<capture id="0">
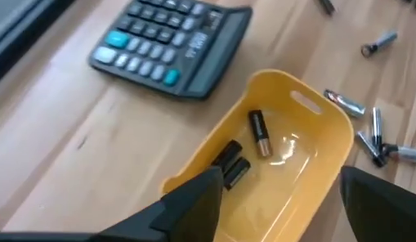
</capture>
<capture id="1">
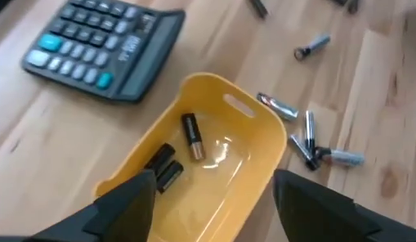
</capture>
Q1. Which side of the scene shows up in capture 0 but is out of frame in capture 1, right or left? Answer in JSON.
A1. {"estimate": "left"}

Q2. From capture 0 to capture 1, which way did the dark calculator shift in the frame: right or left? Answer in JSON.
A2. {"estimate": "left"}

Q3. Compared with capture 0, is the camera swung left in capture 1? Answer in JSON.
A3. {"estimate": "no"}

